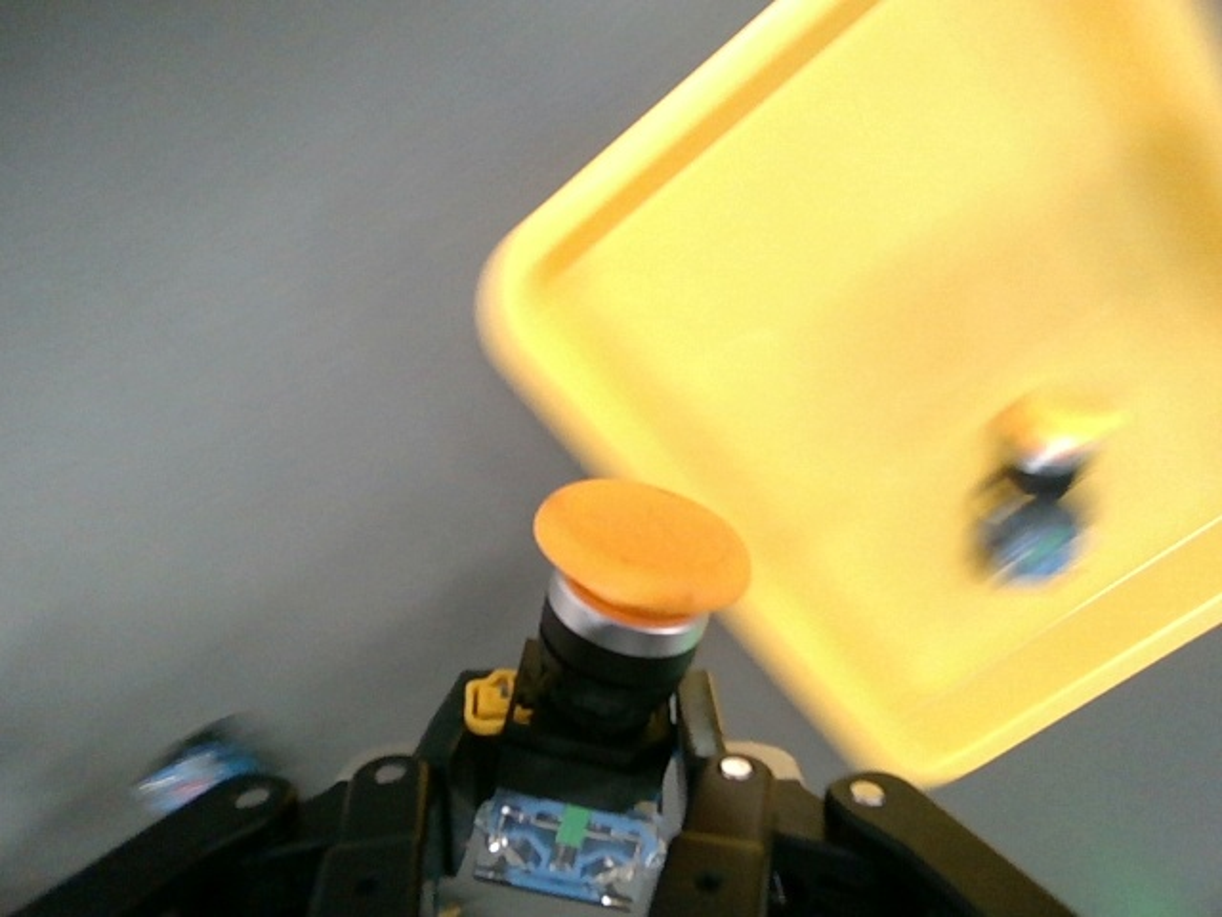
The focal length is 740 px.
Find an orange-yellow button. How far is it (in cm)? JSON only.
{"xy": [638, 549], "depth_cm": 12.7}
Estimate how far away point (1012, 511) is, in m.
0.316
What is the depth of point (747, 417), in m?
0.326
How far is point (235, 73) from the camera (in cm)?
27.8
